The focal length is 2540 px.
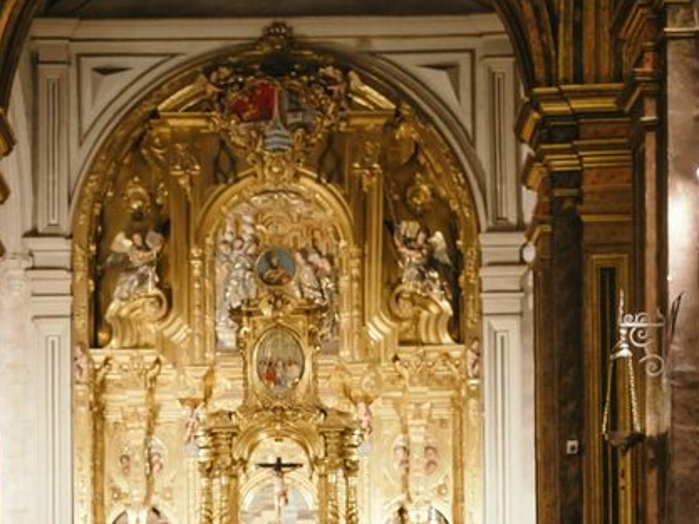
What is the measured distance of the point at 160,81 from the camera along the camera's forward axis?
950 inches

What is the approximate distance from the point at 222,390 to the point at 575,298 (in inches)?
279

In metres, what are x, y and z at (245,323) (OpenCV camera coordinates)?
(-0.97, 0.58, 23.69)

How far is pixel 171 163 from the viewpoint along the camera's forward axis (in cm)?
2438

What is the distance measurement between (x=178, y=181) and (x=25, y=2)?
19.8ft

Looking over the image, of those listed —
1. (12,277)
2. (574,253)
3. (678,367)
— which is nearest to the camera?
(678,367)

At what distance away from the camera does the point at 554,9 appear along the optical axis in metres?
18.2

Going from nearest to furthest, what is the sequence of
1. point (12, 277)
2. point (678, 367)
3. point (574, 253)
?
1. point (678, 367)
2. point (574, 253)
3. point (12, 277)

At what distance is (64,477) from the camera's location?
23394 millimetres

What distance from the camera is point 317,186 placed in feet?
80.0

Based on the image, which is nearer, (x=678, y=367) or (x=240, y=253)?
(x=678, y=367)

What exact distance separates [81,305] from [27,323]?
648 millimetres

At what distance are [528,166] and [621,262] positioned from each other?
4.32 ft

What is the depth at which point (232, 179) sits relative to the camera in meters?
24.4

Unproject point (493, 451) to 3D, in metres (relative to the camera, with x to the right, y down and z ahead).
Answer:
(1.33, 1.75, 23.52)

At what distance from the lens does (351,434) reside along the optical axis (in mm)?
23610

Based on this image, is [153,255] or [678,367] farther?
[153,255]

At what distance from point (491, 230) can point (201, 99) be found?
3.10m

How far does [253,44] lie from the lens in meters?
24.2

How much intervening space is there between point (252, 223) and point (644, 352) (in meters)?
9.92

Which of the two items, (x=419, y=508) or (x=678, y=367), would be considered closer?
(x=678, y=367)

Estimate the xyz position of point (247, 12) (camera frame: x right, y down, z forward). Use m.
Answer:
(-0.97, -2.37, 24.16)

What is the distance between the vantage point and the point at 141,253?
24249 mm
